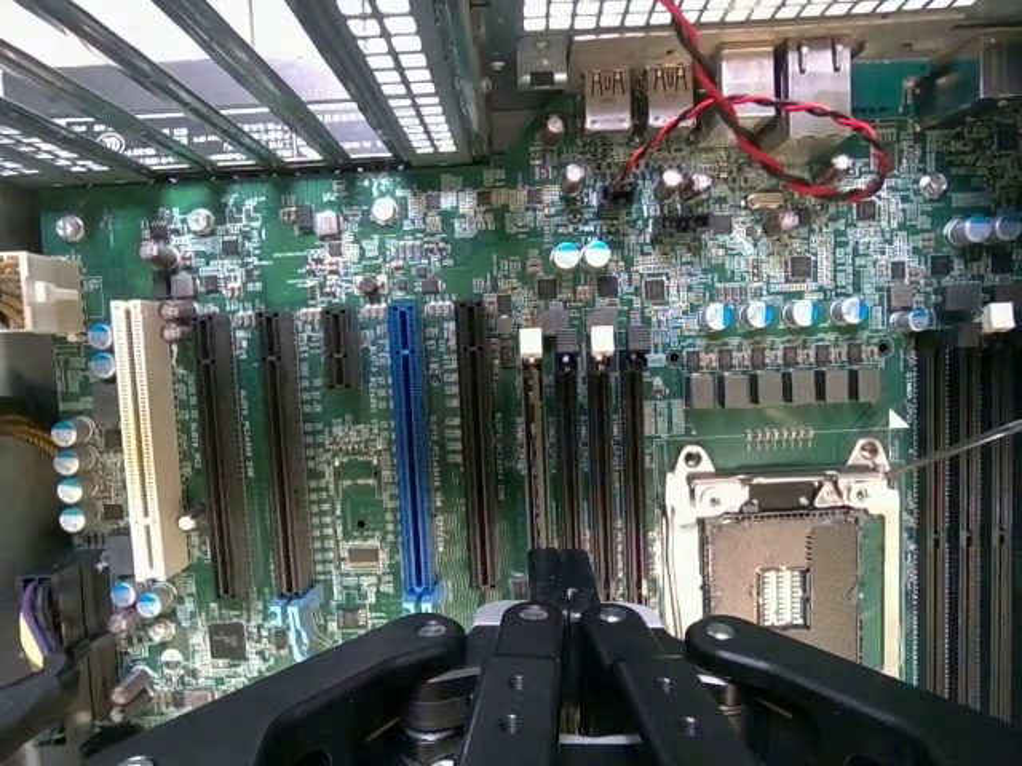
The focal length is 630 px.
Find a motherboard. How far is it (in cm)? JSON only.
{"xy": [348, 390], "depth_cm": 20.1}
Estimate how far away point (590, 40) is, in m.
0.16
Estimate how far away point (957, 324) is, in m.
0.18
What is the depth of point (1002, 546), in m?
0.20
